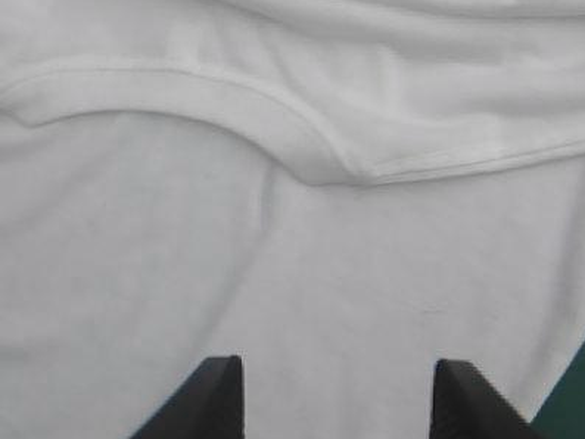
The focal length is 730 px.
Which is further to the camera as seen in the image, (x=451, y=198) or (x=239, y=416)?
(x=451, y=198)

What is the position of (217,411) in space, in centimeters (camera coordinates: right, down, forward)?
(-1.0, 2.6, 10.0)

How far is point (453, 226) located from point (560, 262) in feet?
0.14

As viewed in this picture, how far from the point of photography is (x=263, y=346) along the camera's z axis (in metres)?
0.31

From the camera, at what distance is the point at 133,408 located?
321 mm

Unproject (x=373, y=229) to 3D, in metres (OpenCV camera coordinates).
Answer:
(0.034, 0.004, 0.299)

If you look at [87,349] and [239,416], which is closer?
[239,416]

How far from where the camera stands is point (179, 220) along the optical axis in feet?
1.05

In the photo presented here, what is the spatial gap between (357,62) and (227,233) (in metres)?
0.09

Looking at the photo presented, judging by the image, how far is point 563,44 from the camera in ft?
0.93

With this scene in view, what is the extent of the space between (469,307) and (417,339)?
2.4cm

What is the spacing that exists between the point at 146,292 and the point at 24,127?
0.322 feet

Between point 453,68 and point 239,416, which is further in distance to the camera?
point 453,68

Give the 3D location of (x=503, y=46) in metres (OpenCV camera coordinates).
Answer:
(0.085, -0.070, 0.290)

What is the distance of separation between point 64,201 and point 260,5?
124mm

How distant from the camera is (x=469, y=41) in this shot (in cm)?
29.3

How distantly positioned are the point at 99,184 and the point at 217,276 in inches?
2.70

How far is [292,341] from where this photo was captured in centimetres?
30.6

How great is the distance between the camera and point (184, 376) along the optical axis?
316mm

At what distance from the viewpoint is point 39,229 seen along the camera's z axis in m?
0.34

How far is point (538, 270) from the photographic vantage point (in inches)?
11.09
